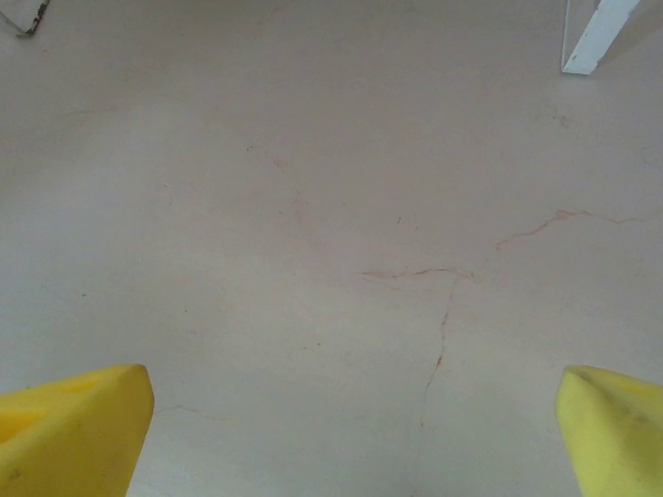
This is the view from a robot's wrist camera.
How far sideways, vertically and forward or back is the white shelf leg near (593, 26) from the tool tip, in inches? Reply in plain English.
That's 3.5 inches to the right, 2.8 inches up and 4.2 inches forward.
